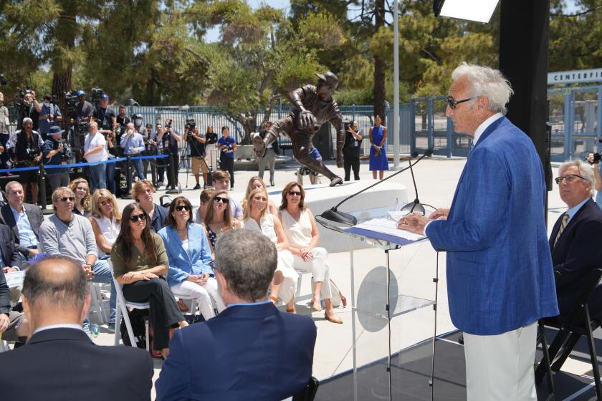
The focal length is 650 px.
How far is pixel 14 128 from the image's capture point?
714 inches

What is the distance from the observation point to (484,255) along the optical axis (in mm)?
2693

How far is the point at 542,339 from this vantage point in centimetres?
401

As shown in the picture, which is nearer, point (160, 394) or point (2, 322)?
point (160, 394)

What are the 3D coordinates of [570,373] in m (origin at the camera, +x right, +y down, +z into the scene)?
(1.82, 1.17, 4.36)

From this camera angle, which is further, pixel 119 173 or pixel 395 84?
pixel 395 84

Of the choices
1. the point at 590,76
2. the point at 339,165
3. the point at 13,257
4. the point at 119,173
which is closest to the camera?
the point at 13,257

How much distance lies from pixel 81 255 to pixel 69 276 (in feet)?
12.0

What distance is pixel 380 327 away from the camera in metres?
3.73

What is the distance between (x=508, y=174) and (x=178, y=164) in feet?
45.2

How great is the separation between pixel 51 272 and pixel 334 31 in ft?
73.9

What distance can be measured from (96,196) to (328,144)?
18995 millimetres

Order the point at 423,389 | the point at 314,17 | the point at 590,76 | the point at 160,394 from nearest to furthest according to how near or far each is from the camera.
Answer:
the point at 160,394 → the point at 423,389 → the point at 590,76 → the point at 314,17

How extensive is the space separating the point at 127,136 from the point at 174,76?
55.7 ft

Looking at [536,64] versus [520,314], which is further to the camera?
[536,64]

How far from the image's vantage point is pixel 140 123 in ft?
53.5

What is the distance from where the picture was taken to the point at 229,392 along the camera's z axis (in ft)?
6.86

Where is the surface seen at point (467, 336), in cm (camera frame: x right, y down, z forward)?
(74, 61, 287)

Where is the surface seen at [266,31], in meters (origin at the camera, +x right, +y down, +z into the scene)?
(-1.28, -6.33, 24.25)

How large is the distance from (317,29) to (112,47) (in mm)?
8733

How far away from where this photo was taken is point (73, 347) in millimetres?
1936

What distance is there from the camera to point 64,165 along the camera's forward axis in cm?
1185

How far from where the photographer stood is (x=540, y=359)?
4461 mm
